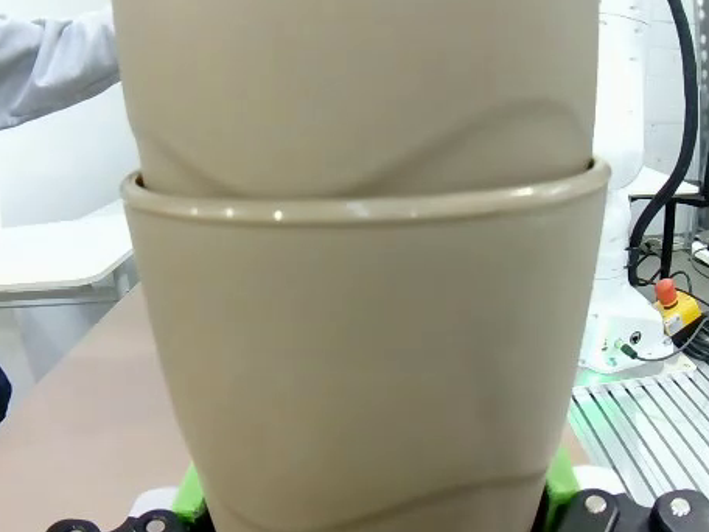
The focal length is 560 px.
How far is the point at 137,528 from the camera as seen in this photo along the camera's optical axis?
9.4 cm

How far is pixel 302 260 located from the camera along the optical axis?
0.208ft

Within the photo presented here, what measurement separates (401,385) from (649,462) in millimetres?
704

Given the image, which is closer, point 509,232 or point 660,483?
point 509,232

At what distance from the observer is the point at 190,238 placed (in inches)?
2.63

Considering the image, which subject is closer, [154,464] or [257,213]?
[257,213]

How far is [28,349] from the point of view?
5.737 feet

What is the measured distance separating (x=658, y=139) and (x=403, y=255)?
4349mm

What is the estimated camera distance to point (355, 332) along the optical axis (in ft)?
0.22

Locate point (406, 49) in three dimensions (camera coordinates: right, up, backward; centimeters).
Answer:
(0.6, 2.3, -5.7)

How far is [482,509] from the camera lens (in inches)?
3.33

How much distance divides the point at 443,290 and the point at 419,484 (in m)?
0.03

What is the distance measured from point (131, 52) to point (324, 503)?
0.227 ft

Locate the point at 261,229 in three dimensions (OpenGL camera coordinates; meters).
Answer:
(-0.010, 0.004, -0.063)

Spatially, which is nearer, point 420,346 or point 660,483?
point 420,346

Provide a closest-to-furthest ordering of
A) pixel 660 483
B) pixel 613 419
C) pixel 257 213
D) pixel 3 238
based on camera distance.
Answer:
pixel 257 213 < pixel 660 483 < pixel 613 419 < pixel 3 238

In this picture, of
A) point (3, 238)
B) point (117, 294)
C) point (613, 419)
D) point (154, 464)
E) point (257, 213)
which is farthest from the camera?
point (3, 238)

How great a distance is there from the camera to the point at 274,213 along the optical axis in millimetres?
62

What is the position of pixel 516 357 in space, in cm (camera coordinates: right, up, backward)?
(2.2, -1.2, -7.3)

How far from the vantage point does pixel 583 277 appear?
0.08 metres

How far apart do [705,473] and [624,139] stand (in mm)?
447

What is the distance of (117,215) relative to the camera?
64.84 inches

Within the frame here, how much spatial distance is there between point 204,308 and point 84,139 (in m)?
2.83
